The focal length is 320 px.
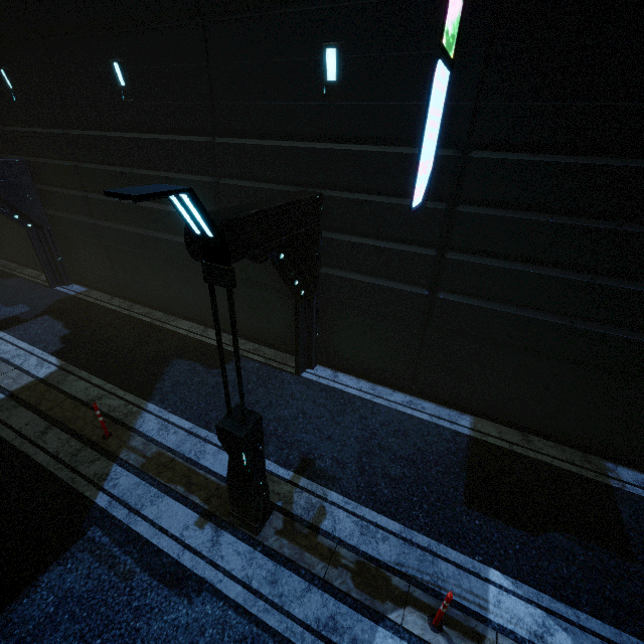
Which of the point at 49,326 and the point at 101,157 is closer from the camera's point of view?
the point at 101,157

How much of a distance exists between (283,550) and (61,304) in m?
12.7

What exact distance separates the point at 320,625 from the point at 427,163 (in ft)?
23.9

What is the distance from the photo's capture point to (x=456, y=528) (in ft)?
19.1

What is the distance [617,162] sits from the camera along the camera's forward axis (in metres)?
5.08

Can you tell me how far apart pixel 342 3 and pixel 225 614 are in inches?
405

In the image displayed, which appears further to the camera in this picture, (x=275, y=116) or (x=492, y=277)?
(x=275, y=116)

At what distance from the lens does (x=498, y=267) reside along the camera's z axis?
6.45m

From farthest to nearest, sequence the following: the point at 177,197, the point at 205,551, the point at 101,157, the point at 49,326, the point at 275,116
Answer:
the point at 49,326, the point at 101,157, the point at 275,116, the point at 205,551, the point at 177,197

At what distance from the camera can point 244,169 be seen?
26.3 ft

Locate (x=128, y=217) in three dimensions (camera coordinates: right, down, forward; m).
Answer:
(-6.44, -3.46, 10.71)

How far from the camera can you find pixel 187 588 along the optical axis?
16.2 feet

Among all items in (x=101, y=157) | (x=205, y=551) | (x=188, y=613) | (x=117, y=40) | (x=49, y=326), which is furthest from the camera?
(x=49, y=326)

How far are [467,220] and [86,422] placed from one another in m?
9.56

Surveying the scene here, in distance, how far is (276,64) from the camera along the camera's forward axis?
22.4 ft

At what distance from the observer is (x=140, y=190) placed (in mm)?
2447

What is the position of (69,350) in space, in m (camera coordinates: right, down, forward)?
(-7.83, 0.89, 10.01)

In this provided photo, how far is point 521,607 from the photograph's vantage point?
16.0 feet

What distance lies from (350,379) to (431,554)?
4.59 metres

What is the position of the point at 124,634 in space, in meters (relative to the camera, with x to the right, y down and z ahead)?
(-2.73, 4.32, 4.45)

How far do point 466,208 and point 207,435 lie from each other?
7364mm

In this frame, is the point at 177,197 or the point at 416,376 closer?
the point at 177,197

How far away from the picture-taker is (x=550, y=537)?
5.76 metres
